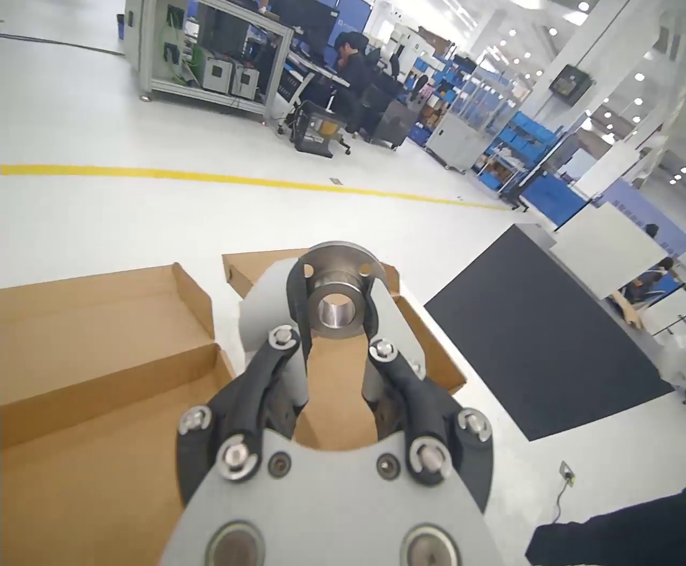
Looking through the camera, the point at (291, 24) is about 242 centimeters away.
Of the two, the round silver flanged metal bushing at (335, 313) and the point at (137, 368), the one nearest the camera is the round silver flanged metal bushing at (335, 313).
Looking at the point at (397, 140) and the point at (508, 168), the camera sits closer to the point at (397, 140).
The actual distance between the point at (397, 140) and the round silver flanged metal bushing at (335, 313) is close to 509 centimeters.
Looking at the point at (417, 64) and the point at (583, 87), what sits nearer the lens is the point at (417, 64).
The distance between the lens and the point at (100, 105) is 191 centimeters.
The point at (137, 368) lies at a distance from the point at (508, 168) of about 714 centimeters.
